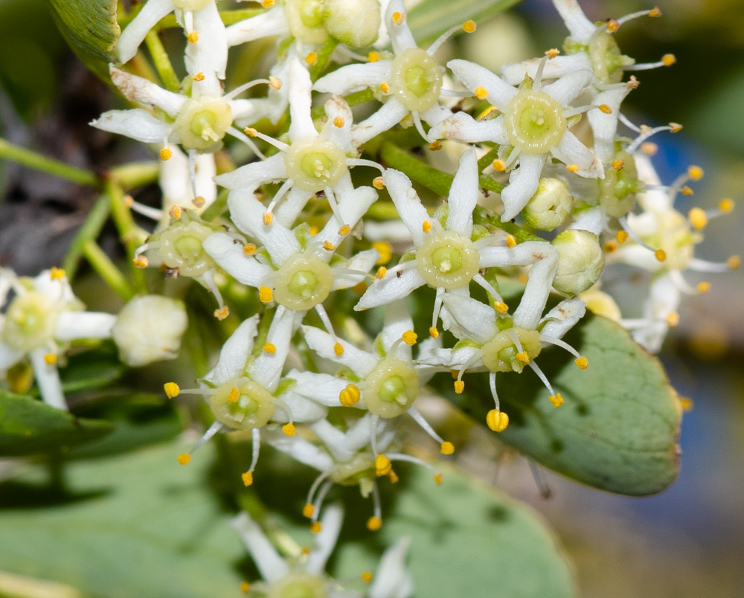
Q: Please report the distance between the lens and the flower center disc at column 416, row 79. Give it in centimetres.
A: I'd say 5.9 cm.
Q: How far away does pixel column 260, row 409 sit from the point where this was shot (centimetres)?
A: It's 6.2 cm away.
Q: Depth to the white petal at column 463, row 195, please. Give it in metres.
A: Maybe 0.058 m.
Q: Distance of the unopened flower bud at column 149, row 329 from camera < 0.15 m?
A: Yes
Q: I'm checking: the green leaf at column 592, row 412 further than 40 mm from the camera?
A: Yes
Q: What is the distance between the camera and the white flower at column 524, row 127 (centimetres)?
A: Looks like 5.7 cm.
